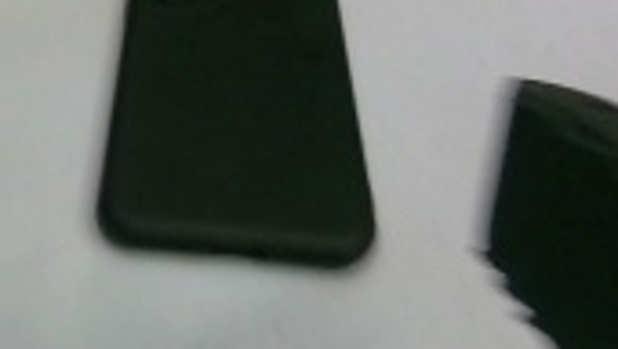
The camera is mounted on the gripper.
camera to point (561, 5) distance pls
Reply in plain English.
Maybe 13.2 in.
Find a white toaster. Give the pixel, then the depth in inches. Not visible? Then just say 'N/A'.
N/A
Is it the case that point (270, 190) lies farther from the camera than point (238, 1)? (Y/N)
N
Distance from camera: which is greater, the black case near (238, 89) or point (543, 252)? Reply in plain English. Not visible? Then just say 'N/A'.
The more distant is the black case near (238, 89).
